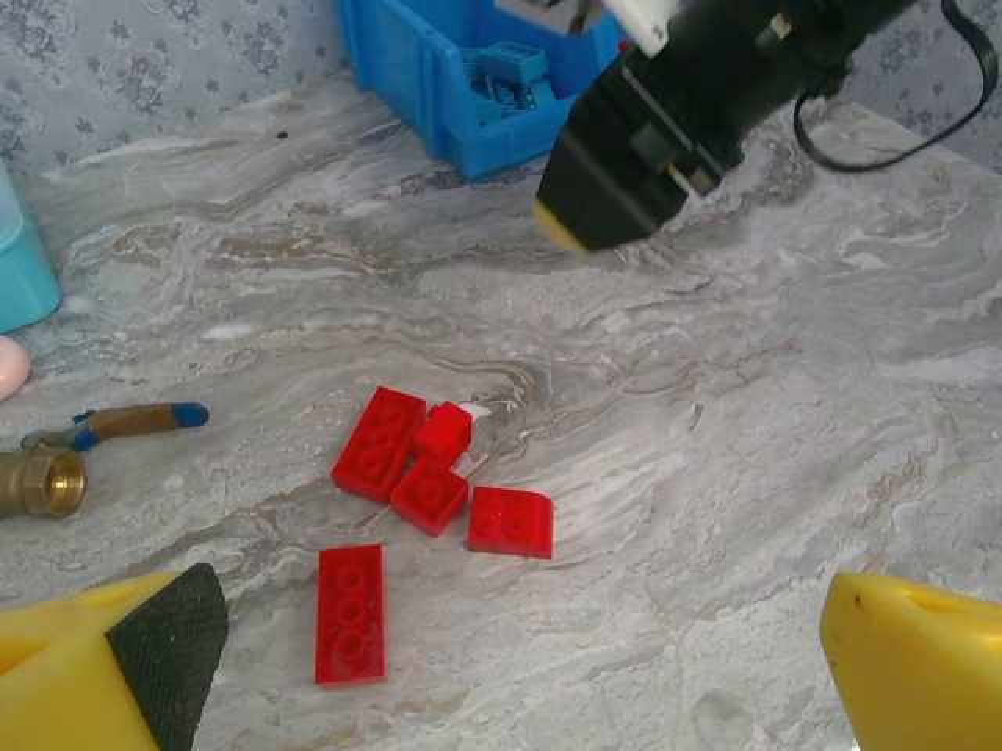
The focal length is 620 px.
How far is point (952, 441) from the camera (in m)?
0.408
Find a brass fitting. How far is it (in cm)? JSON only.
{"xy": [43, 481], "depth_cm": 31.6}
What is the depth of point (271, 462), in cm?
36.7
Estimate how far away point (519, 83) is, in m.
0.566
